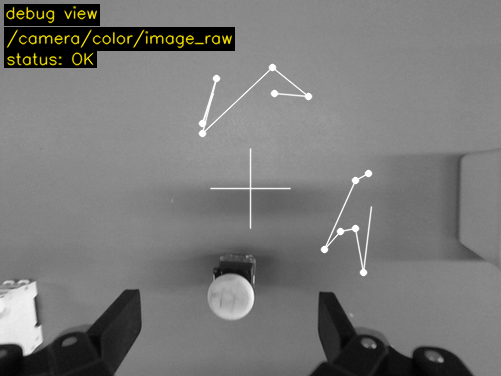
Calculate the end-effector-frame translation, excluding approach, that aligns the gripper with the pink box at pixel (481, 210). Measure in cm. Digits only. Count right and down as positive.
22.1, -2.8

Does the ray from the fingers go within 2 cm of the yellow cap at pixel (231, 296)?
No

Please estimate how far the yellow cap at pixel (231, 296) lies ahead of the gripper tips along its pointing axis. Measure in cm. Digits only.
8.3

